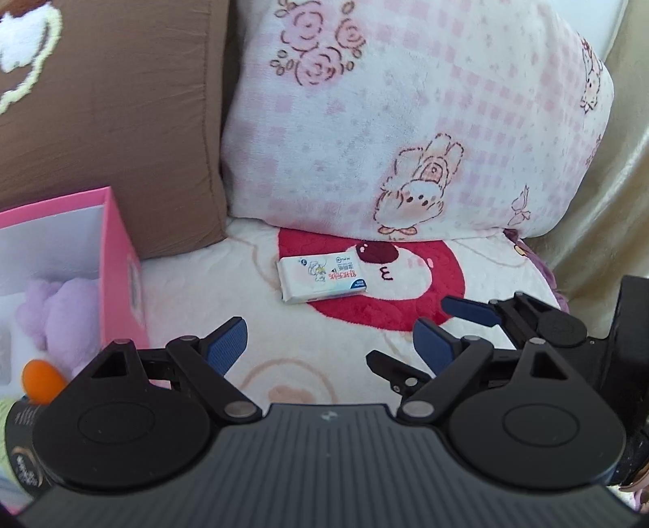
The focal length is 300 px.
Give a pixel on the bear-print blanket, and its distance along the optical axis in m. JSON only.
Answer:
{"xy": [325, 366], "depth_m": 0.248}

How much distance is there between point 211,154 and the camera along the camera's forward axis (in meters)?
0.232

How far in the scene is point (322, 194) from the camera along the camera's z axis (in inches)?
11.36

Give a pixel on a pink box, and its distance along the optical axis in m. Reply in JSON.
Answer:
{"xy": [118, 260], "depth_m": 0.165}

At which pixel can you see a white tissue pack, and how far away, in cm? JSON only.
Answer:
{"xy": [323, 277], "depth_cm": 28.4}

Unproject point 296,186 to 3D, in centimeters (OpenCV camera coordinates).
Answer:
(-2.8, -5.9, 27.6)

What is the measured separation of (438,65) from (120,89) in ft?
0.847

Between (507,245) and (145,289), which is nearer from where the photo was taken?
(145,289)

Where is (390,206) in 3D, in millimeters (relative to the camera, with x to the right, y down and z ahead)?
(68, -48, 323)

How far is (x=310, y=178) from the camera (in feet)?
0.897

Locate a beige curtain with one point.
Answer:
[609, 203]

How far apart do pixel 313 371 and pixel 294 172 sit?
0.175 m

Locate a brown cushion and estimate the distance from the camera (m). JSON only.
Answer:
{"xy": [114, 122], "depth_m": 0.155}

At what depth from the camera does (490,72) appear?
0.241 m

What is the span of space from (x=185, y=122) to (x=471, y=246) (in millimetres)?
381

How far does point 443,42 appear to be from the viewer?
0.685 ft

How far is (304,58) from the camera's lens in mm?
201

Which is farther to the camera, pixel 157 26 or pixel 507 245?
pixel 507 245

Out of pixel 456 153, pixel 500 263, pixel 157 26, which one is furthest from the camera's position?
pixel 500 263

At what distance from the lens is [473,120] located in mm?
279

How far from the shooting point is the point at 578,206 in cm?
53.4

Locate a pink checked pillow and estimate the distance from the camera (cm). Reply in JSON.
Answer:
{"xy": [426, 113], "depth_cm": 25.6}

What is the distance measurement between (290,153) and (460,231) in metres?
0.266
